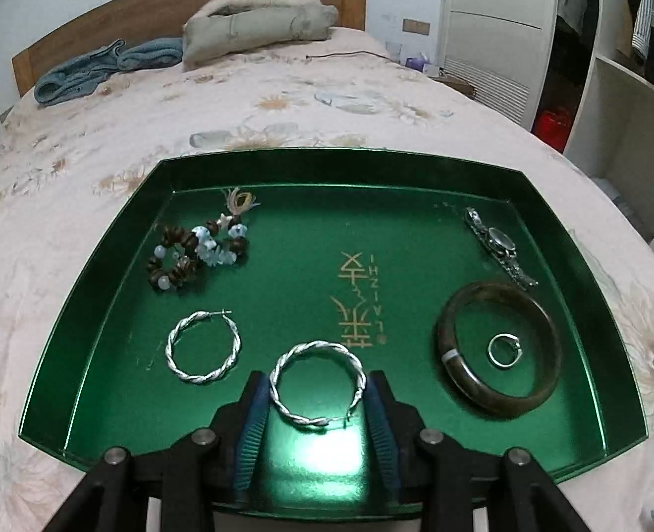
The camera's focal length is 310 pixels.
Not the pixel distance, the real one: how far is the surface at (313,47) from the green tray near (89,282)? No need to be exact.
The real-world distance between the surface at (313,47) and the green tray near (89,282) is approximately 104 centimetres.
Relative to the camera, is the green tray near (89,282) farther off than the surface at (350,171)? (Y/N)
N
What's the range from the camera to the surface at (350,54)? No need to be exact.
In this image, the depth of the surface at (350,54) is roughly 84 centimetres.
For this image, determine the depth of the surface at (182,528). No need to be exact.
The distance between the camera and the surface at (182,528) comes out to 4 centimetres.
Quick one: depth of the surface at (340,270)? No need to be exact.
The depth of the surface at (340,270) is 17 centimetres.
